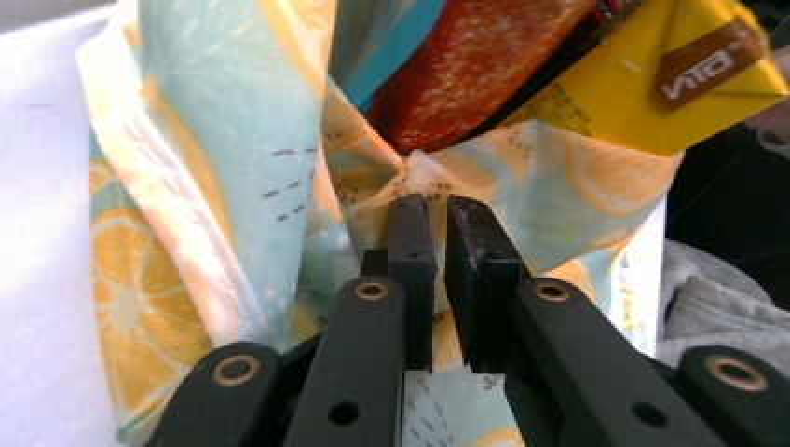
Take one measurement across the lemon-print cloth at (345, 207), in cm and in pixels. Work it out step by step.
True span ≈ 15.5 cm
Edges: (92, 225), (668, 185)
Apparent span = √((668 − 92)² + (225 − 185)²) = 577 px
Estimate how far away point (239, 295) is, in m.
0.07
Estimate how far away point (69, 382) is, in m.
0.09
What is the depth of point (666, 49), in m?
0.10
